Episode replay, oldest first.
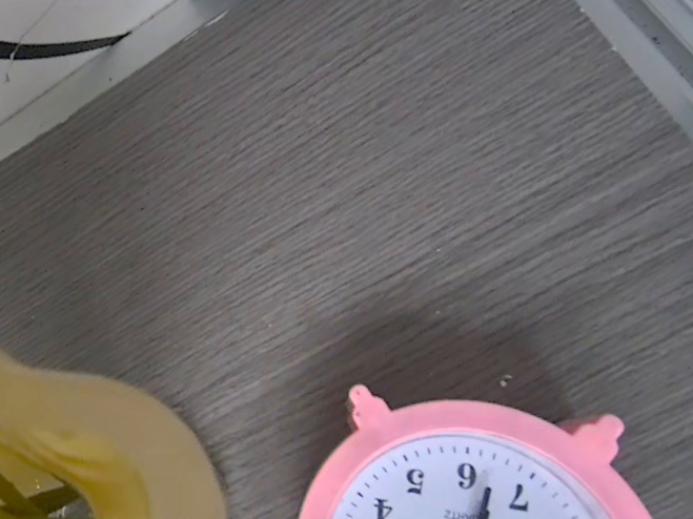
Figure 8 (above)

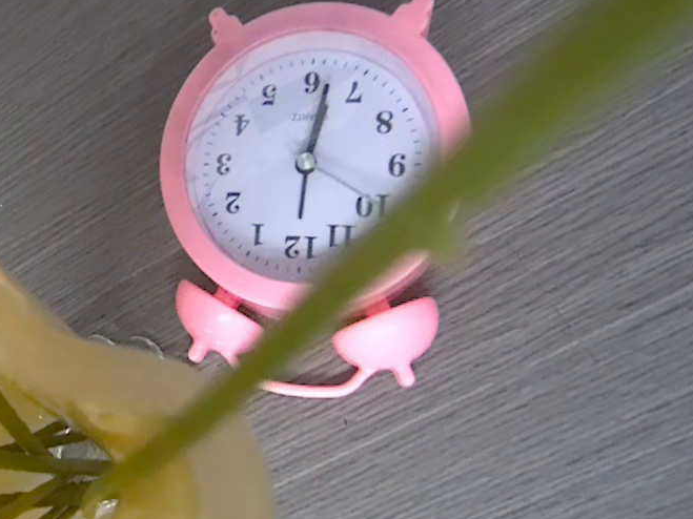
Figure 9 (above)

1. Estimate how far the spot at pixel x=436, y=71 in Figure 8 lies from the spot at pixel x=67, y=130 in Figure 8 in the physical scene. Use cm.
16.5
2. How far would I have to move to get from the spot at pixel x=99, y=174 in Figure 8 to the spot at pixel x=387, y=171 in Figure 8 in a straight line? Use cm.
12.6
